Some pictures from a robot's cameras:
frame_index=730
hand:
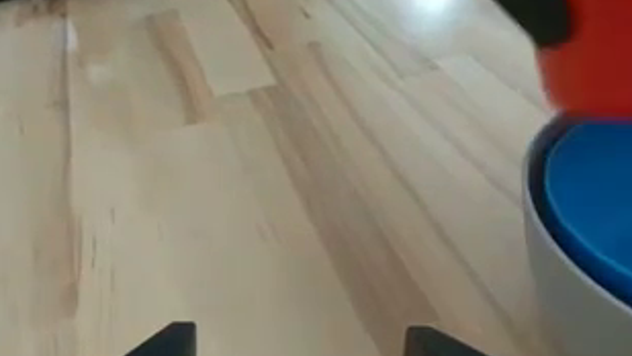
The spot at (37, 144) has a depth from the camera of 39.0 centimetres.
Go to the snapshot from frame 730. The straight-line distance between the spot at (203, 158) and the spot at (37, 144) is 11.2 centimetres.
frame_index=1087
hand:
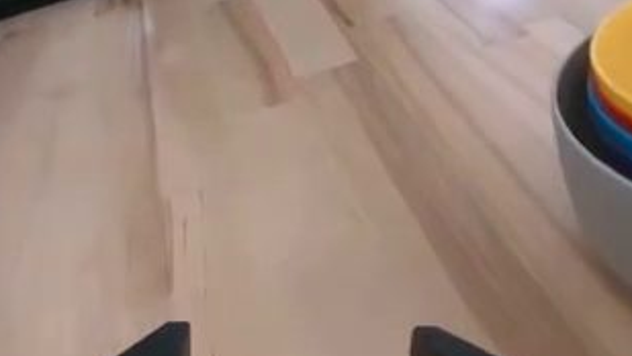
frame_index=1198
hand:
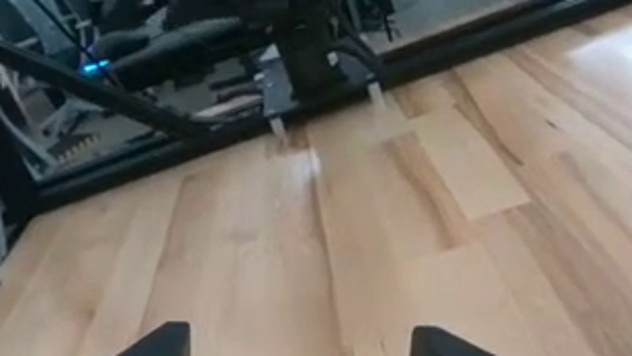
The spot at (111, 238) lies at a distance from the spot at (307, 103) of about 24.0 centimetres.
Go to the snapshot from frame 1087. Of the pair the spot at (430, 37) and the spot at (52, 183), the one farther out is the spot at (430, 37).
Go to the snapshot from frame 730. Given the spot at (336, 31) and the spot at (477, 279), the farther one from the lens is the spot at (336, 31).
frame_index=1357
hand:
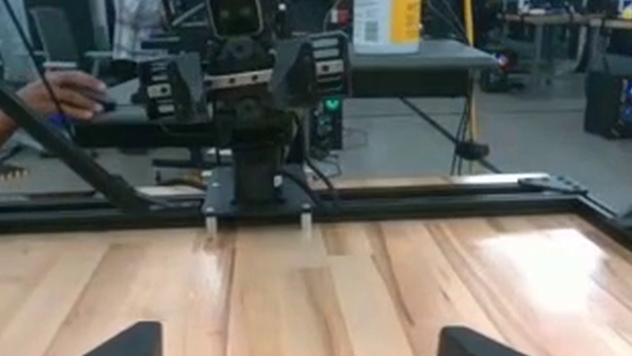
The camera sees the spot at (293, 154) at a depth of 83.6 centimetres.
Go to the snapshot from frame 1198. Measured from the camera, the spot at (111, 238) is 59.3 centimetres away.
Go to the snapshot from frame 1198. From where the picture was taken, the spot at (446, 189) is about 47.8 centimetres away.
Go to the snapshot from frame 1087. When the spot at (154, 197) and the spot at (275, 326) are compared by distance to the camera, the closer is the spot at (275, 326).
